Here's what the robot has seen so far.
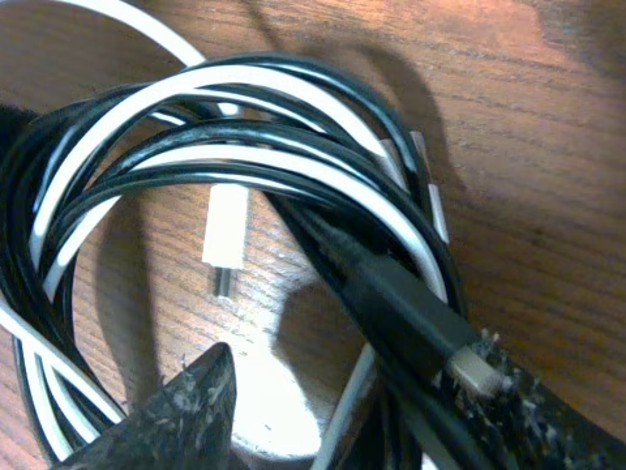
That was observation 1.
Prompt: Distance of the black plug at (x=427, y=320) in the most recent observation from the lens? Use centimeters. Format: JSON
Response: {"result_cm": 6.7}

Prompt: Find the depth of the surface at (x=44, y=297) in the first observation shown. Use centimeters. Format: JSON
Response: {"result_cm": 10.8}

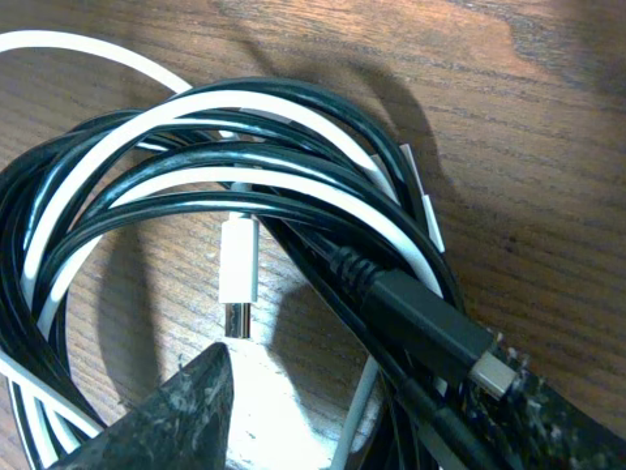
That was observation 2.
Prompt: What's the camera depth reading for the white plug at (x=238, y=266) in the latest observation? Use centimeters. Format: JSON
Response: {"result_cm": 8.9}

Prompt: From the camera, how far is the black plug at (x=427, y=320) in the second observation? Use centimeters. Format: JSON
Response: {"result_cm": 7.0}

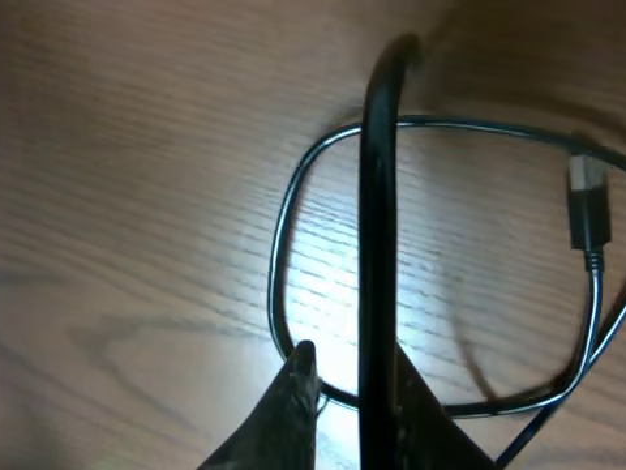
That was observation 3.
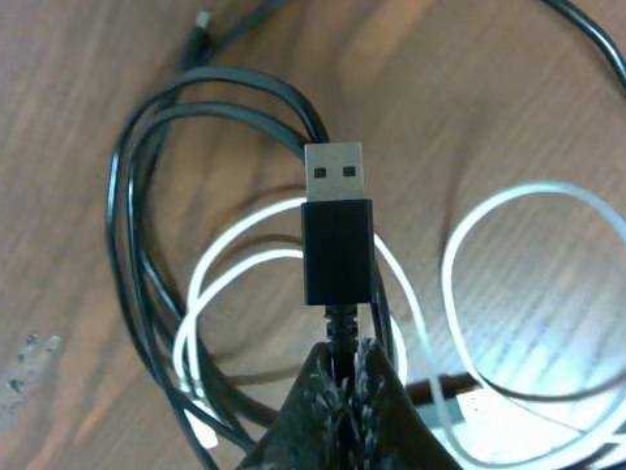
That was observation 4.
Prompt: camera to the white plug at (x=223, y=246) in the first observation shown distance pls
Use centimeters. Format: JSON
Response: {"result_cm": 11.3}

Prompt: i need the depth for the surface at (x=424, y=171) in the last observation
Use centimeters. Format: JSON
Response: {"result_cm": 18.3}

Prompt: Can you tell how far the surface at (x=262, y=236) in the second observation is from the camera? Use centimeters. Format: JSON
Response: {"result_cm": 11.1}

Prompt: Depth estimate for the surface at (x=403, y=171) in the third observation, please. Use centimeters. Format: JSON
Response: {"result_cm": 16.2}

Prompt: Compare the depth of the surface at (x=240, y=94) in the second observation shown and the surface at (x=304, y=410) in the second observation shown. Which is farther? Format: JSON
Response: {"result": "surface at (x=304, y=410) in the second observation shown"}

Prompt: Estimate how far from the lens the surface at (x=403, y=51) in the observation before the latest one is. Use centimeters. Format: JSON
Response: {"result_cm": 15.0}

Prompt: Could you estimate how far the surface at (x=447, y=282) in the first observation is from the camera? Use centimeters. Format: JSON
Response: {"result_cm": 8.1}

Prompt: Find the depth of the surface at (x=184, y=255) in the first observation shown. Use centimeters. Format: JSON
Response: {"result_cm": 12.1}

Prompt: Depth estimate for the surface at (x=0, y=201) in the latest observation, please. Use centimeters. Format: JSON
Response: {"result_cm": 22.4}

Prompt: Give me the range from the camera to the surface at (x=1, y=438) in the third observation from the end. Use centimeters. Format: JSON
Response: {"result_cm": 14.4}

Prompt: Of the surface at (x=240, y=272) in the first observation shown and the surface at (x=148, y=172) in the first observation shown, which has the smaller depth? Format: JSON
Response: {"result": "surface at (x=148, y=172) in the first observation shown"}

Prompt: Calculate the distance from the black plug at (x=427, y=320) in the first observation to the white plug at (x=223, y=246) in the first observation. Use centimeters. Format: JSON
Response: {"result_cm": 6.3}

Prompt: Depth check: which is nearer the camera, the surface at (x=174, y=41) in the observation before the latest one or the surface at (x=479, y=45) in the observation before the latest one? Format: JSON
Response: {"result": "surface at (x=479, y=45) in the observation before the latest one"}

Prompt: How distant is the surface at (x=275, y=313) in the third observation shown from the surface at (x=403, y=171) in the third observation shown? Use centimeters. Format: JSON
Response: {"result_cm": 8.4}

